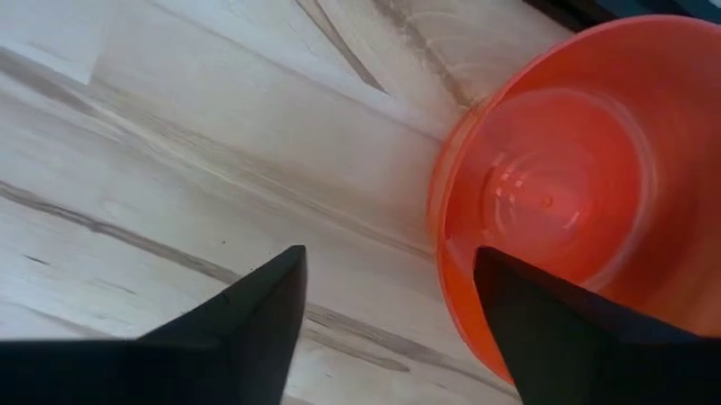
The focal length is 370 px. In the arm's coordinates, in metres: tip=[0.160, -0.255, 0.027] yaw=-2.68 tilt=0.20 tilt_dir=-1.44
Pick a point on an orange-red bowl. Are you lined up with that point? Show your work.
Orange-red bowl: pixel (552, 214)
Going straight down, the gripper lands at: (380, 235)
Offset right in the picture ≈ 0.067 m
Offset up in the picture ≈ 0.009 m
Picture right, in the arm's axes = (cos(yaw), sin(yaw)) = (cos(-2.68), sin(-2.68)) = (-0.895, -0.445)
Picture up, in the arm's axes = (-sin(yaw), cos(yaw)) = (0.445, -0.895)
Move = offset right × picture right + offset up × picture up = 0.067 × (-0.895, -0.445) + 0.009 × (0.445, -0.895) = (-0.056, -0.038) m
Target = tip + move = (0.160, -0.255) + (-0.056, -0.038) = (0.104, -0.293) m
Length of the move = √((-0.056)² + (-0.038)²) = 0.068 m
Lined up (within 0.02 m)? 0.068 ≥ 0.02, so no
